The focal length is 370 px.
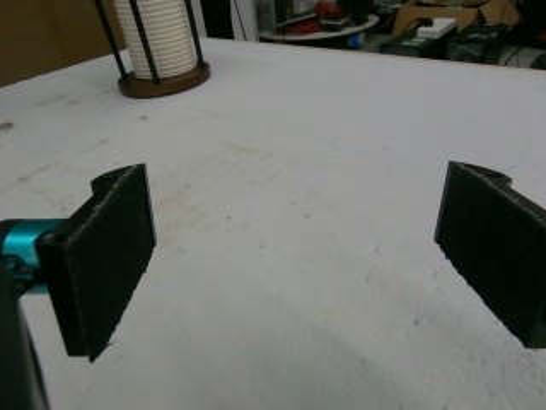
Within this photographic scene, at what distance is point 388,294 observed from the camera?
156 mm

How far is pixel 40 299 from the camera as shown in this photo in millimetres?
174

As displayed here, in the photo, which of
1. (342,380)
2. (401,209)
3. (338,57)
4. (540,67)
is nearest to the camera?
(342,380)

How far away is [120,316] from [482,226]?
0.080 m

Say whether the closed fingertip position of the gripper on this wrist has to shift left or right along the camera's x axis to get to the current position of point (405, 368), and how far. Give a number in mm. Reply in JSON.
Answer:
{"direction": "right", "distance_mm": 39}

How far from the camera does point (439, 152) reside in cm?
23.9

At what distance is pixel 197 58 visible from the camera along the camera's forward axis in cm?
44.3

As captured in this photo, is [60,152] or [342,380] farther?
[60,152]

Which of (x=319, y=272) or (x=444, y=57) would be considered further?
(x=444, y=57)

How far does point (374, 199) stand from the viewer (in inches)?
8.23

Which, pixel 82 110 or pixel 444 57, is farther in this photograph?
pixel 444 57

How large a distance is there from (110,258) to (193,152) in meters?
0.203

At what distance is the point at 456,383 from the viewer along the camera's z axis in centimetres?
12.4

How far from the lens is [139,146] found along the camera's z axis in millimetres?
298

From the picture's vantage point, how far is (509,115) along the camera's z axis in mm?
271

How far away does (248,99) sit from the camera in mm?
355

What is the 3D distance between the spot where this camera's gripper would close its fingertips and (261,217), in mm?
94

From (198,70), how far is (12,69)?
1388mm

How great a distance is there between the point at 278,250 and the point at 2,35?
167.2 cm

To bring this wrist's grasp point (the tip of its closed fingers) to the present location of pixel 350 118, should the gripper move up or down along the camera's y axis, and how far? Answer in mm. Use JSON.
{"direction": "up", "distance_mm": 75}

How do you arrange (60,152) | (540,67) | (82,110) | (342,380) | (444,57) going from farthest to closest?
(444,57) > (540,67) > (82,110) > (60,152) > (342,380)

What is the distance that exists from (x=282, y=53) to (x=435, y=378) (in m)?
0.432

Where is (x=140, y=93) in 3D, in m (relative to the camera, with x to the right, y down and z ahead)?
(-0.141, -0.119, 0.391)

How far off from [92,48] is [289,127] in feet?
6.110

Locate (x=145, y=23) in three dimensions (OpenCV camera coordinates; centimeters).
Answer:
(-12.9, -18.4, 37.0)

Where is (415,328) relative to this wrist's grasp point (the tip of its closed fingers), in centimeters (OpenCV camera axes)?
(4.7, 4.1, 2.9)

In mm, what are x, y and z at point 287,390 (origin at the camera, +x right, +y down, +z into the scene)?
(5, 64, 128)
